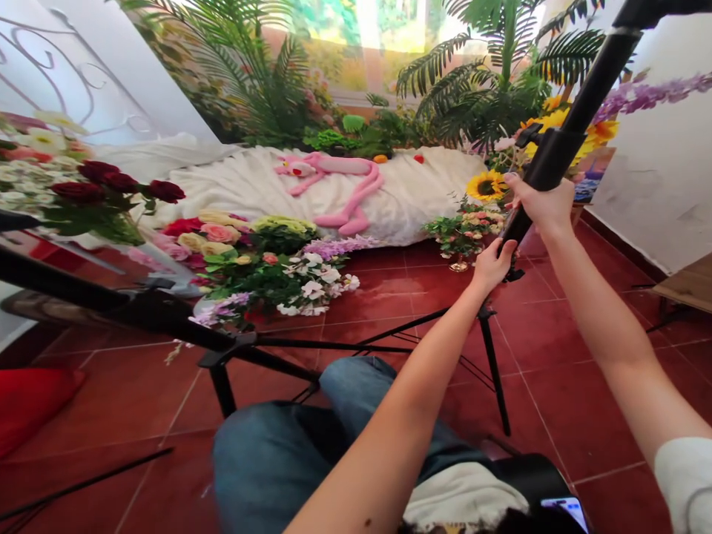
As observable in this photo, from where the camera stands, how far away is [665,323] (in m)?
0.900

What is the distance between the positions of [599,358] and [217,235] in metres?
1.426

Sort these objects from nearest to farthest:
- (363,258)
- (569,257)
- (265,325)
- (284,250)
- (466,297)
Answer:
(569,257), (466,297), (265,325), (284,250), (363,258)

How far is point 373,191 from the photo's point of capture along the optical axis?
1480 mm

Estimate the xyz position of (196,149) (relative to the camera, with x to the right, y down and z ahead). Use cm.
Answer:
(-104.4, -110.6, 222.6)

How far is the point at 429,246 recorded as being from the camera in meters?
1.631

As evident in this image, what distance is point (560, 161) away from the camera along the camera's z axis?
198 mm

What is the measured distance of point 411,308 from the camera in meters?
1.275

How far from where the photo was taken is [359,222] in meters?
1.351

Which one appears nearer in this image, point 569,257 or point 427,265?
point 569,257

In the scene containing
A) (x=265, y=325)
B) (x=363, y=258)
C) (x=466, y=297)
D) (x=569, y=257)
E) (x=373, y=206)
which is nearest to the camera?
(x=569, y=257)

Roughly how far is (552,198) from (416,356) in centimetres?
29.4

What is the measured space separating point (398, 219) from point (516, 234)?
3.670 feet

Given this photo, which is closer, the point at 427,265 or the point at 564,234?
the point at 564,234

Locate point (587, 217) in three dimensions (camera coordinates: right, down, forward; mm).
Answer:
(2260, -684, 1770)

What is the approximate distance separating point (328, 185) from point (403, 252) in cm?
72.6

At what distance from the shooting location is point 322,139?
201.6cm

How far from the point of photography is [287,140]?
7.947 ft

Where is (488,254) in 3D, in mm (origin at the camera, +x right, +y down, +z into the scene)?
(216, -29, 357)

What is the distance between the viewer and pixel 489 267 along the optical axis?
1.129 feet

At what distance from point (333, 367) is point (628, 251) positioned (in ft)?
8.504

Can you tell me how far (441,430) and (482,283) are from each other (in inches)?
14.41

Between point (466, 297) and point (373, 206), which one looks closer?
point (466, 297)
